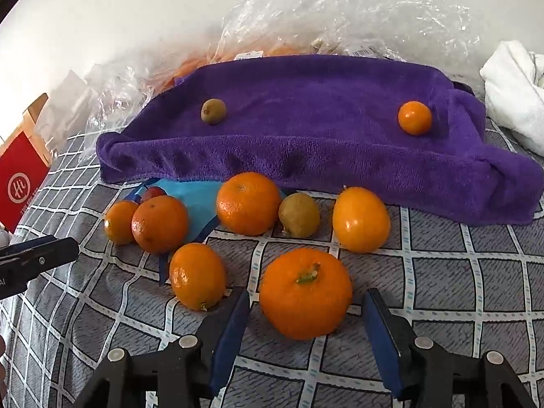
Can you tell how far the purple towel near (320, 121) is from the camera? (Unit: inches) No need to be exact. about 9 in
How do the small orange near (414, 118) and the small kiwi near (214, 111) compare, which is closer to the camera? the small orange
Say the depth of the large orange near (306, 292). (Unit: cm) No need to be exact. about 10 cm
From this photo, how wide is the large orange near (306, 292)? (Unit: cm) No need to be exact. about 4 cm
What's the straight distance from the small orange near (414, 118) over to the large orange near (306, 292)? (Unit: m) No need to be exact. about 0.17 m
